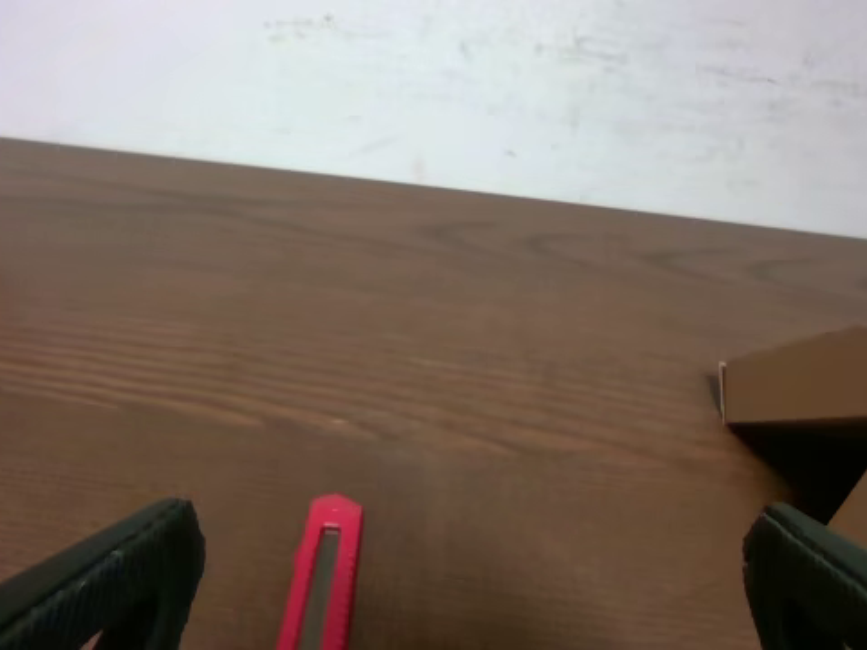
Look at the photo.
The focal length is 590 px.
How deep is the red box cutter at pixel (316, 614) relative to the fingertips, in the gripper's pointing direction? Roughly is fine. 3 in or so.
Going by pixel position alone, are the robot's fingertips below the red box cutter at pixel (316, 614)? No.
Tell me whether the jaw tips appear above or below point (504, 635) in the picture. The jaw tips appear above point (504, 635) in the picture.
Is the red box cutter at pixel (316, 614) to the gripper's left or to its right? Left.
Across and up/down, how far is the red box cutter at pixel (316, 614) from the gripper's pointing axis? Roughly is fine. You'd move 2 in to the left and 5 in down.
